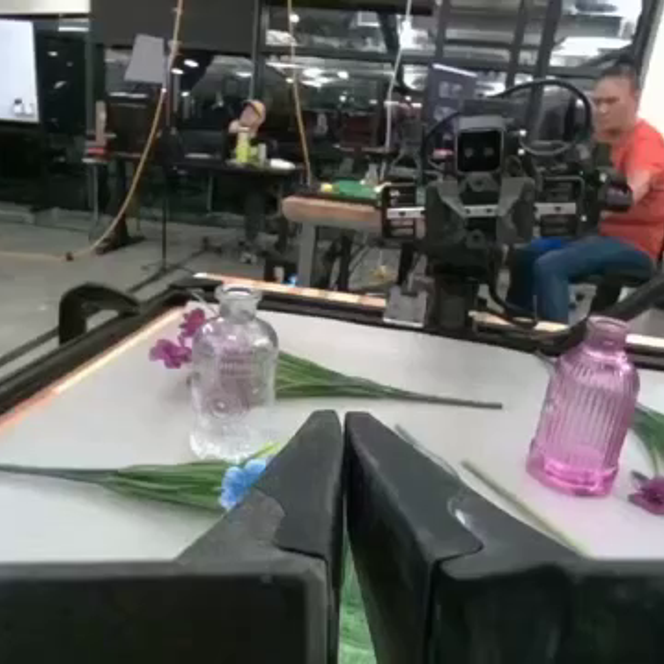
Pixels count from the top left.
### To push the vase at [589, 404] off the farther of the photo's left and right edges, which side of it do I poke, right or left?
right

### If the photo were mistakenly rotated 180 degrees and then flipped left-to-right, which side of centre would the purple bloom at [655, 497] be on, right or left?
right

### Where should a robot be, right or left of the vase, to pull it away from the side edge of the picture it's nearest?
left

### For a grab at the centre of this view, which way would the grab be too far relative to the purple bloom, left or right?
left

